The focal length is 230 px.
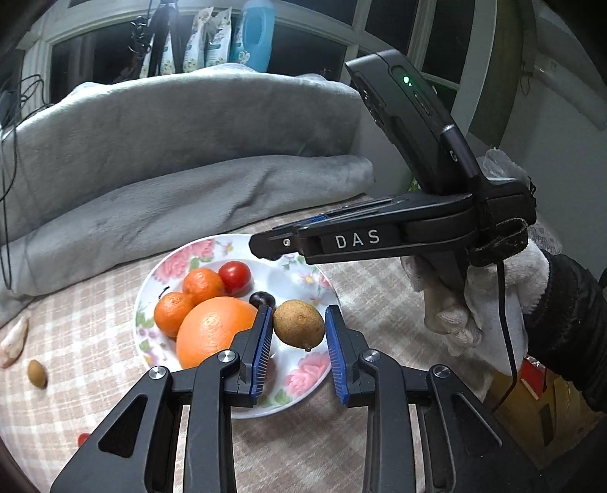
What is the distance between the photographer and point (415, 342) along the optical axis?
21.3 cm

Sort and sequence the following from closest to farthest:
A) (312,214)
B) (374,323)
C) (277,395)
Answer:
(277,395) < (374,323) < (312,214)

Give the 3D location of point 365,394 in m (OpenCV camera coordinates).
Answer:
(0.022, 0.047, 0.065)

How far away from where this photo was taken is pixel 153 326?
0.519 feet

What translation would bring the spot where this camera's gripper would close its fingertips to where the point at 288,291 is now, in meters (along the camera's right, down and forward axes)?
(-0.010, 0.004, 0.097)

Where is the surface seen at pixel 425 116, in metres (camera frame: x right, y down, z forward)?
(0.057, -0.061, 0.081)

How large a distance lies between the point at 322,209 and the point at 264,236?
228mm

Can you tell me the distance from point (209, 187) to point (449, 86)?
6.205ft

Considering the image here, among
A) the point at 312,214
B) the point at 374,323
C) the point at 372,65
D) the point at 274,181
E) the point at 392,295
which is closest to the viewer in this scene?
the point at 372,65

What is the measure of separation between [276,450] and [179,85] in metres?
0.358

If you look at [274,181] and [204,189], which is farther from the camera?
[274,181]

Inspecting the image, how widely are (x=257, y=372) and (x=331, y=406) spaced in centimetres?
12.5

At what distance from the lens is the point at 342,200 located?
39.8cm

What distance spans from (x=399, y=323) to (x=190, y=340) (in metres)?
0.207

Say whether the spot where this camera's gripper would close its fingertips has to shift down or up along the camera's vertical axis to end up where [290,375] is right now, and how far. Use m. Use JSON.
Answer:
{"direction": "down", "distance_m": 0.057}

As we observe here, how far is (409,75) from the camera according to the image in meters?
0.076

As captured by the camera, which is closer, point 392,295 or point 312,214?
point 392,295

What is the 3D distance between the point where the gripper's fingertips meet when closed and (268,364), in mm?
76

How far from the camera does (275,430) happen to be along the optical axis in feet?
0.452

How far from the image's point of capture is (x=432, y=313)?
0.124 meters

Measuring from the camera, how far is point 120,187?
0.214m

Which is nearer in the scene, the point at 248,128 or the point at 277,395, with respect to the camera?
the point at 277,395

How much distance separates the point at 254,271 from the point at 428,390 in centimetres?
20.0

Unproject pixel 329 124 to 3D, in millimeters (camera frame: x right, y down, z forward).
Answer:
(51, -214, 350)

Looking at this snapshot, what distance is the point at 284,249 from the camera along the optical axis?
0.153 meters

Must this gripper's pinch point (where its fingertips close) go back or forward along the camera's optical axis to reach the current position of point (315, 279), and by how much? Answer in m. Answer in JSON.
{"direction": "forward", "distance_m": 0.092}

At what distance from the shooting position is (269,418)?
14.5 cm
